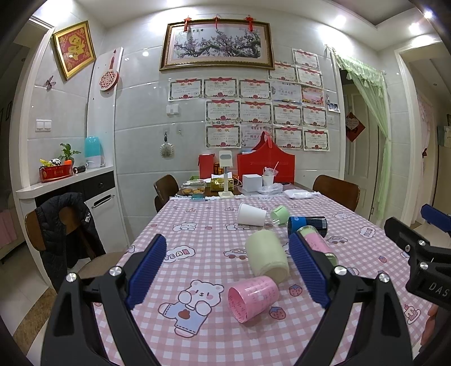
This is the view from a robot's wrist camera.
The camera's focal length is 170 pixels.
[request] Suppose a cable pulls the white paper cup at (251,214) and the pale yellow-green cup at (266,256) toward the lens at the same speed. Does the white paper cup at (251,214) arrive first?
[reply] no
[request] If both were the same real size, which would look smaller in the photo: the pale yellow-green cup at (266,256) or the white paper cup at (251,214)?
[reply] the white paper cup
